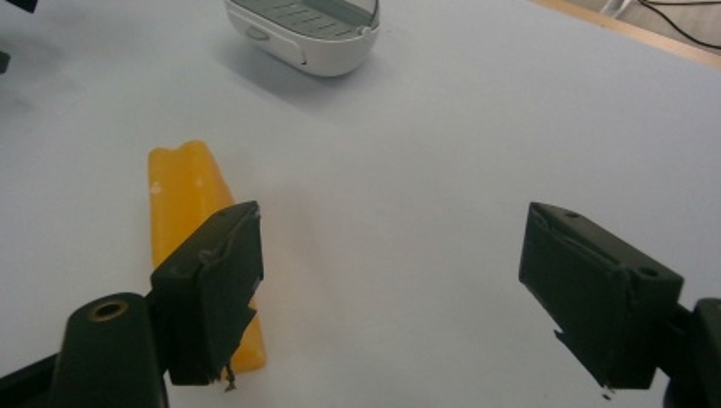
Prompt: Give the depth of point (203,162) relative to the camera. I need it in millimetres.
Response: 186 mm

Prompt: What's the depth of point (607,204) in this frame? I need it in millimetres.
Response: 248 mm

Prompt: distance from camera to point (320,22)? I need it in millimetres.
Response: 281 mm

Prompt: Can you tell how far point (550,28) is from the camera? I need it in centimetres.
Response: 35.1 cm

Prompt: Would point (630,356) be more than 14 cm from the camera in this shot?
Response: no

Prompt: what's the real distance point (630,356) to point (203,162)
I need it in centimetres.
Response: 18.2 cm

